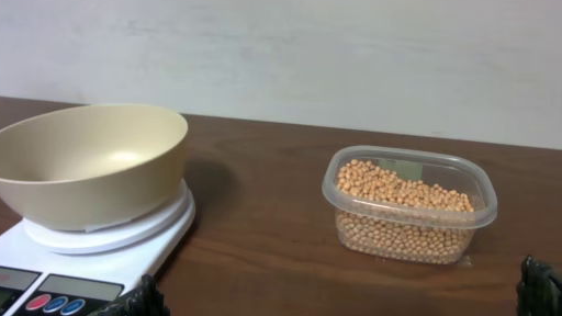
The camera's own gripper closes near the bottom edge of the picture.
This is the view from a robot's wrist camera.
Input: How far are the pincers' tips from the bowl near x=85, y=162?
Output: About 0.392 metres.
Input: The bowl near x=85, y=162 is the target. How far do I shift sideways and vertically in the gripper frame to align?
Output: You'd move 0.267 metres left and 0.071 metres down.
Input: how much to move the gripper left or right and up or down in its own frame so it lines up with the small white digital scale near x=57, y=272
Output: It's 0.224 metres left and 0.117 metres down.
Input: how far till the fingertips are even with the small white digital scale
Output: Something like 0.156 metres.
